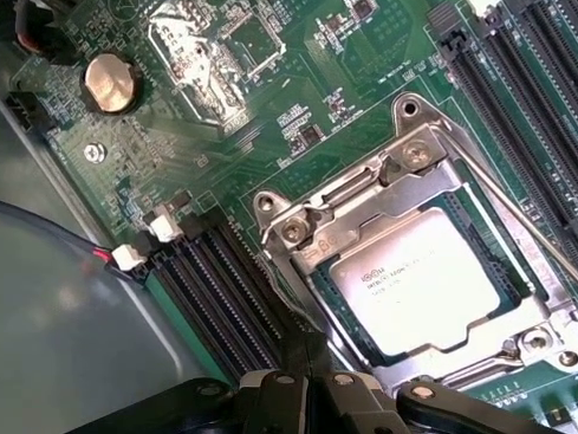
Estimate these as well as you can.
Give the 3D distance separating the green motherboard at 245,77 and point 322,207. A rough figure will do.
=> About 0.05 metres
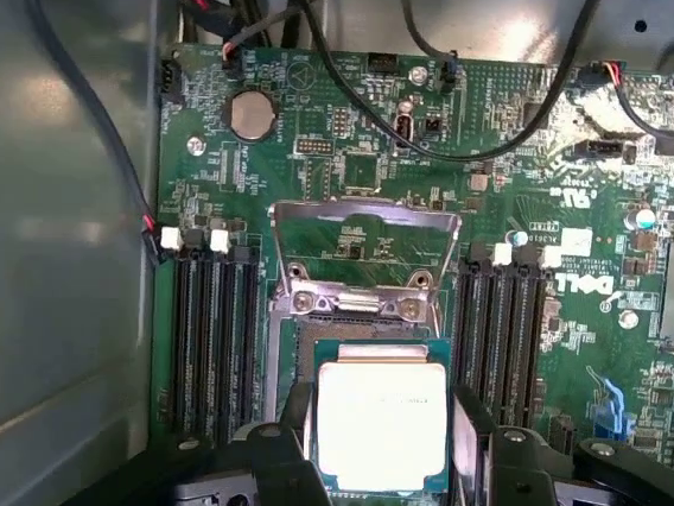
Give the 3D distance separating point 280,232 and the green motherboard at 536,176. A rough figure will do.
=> About 0.11 metres
